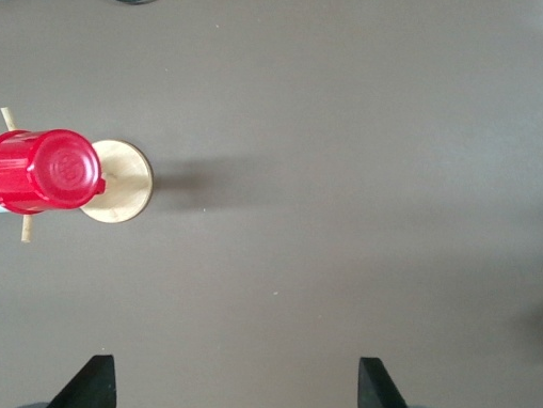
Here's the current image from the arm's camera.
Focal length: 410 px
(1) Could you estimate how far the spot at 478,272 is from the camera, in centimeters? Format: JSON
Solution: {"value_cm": 60.9}
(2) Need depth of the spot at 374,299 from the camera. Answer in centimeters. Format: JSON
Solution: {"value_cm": 61.6}
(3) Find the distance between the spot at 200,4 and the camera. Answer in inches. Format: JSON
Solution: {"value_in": 24.1}
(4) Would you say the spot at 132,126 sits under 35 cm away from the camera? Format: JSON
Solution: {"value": false}
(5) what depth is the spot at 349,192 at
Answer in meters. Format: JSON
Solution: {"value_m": 0.613}
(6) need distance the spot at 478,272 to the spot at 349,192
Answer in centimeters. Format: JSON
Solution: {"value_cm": 22.4}
